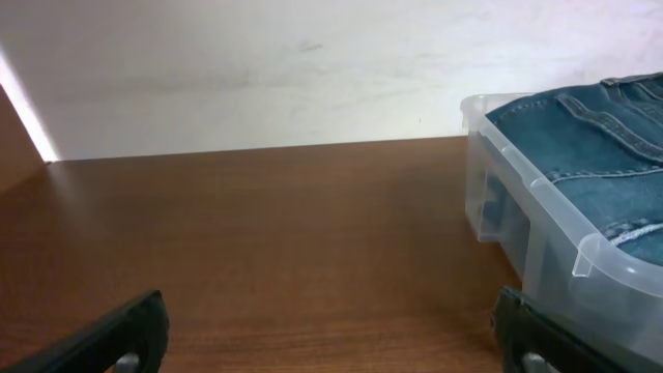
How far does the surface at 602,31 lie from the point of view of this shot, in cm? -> 52.9 cm
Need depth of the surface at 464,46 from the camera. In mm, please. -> 541 mm
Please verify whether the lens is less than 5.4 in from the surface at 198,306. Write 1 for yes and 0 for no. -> 0
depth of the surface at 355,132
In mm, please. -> 615 mm
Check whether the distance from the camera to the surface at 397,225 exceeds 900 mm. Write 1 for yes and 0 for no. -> 0
